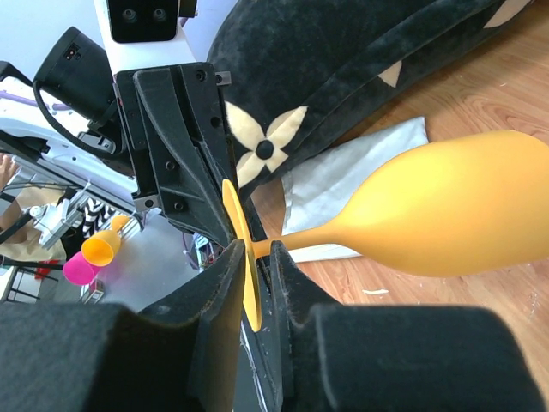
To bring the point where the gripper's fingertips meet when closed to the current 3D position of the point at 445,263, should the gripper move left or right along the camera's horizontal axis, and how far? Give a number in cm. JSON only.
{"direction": "right", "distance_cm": 9.3}

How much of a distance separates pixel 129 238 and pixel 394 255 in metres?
0.90

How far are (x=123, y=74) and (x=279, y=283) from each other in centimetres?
17.4

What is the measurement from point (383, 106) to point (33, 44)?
65.6cm

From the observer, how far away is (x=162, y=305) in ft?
0.25

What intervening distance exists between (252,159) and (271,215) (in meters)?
0.14

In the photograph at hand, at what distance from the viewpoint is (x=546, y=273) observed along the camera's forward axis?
0.32 m

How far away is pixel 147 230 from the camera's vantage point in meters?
0.89

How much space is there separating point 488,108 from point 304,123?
0.803 ft

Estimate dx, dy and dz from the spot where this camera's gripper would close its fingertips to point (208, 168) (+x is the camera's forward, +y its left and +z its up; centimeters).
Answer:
(5.1, 3.2, 4.1)

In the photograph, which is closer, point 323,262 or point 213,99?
point 213,99

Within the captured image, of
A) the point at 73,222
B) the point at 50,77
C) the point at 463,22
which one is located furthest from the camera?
the point at 73,222

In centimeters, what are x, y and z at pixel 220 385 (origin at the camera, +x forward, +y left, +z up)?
(7.7, 1.2, -4.2)

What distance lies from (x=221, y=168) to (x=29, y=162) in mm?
768

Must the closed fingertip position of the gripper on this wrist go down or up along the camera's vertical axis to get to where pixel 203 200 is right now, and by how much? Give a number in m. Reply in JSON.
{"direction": "up", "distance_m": 0.022}

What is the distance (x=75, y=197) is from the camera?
1377 millimetres

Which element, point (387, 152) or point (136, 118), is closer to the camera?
point (136, 118)

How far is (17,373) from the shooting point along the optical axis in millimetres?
29

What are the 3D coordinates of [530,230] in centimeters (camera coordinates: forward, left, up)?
(15.9, -12.5, -1.3)

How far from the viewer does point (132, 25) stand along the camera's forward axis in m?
0.20

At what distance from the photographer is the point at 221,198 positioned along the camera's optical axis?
19.0 cm

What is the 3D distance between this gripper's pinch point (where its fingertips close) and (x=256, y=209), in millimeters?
499

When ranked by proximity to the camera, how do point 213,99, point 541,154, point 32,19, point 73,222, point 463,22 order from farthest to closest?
point 73,222 > point 32,19 > point 463,22 > point 213,99 > point 541,154

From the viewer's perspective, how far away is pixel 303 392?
44 millimetres

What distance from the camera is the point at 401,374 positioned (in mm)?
29

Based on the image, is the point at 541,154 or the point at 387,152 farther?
the point at 387,152

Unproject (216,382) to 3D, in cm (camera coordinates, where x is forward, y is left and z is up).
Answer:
(7.2, 1.2, -3.9)
